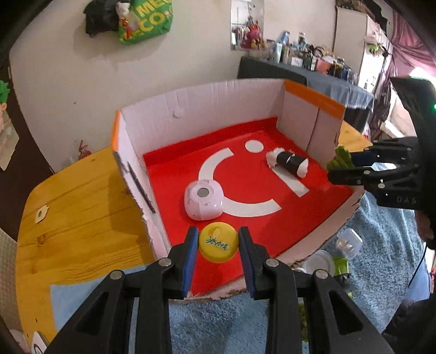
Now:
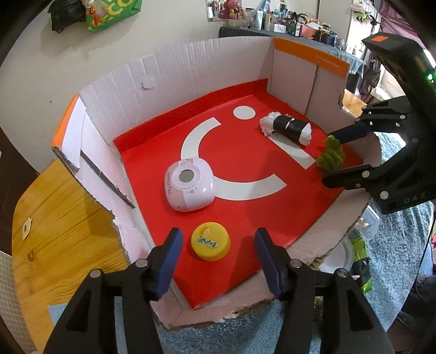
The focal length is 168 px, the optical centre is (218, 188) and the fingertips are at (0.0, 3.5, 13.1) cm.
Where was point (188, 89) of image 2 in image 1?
[210, 121]
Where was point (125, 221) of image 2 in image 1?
[150, 220]
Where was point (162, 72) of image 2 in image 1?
[191, 105]
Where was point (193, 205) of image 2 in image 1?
[206, 215]
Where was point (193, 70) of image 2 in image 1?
[215, 106]
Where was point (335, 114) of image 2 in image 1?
[332, 152]
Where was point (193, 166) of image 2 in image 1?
[208, 186]
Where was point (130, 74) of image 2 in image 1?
[165, 102]
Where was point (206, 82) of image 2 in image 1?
[225, 116]
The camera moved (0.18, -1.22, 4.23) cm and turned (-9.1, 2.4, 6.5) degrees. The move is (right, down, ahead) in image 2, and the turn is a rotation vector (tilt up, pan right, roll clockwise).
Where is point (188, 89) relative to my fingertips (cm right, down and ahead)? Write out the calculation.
In image 1: (210, 121)
Lens distortion: too large to triangulate
Depth ≈ 19.2 cm
Right of the camera ≈ -3.9 cm
Down from the camera ≈ -13.2 cm
From the fingertips = (right, down, depth) - fingertips = (-3.9, -13.2, 19.2) - (0.0, 3.5, 13.1) = (-3.9, -16.7, 6.1) cm
Between the fingers? no
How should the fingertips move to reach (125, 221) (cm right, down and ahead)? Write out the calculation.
In image 1: (150, 220)
Lens distortion: too large to triangulate
Depth ≈ 12.3 cm
Right of the camera ≈ -7.8 cm
Down from the camera ≈ 2.7 cm
From the fingertips = (right, down, depth) - fingertips = (-7.8, 2.7, 12.3) - (0.0, 3.5, 13.1) = (-7.8, -0.8, -0.8) cm
Between the fingers? no
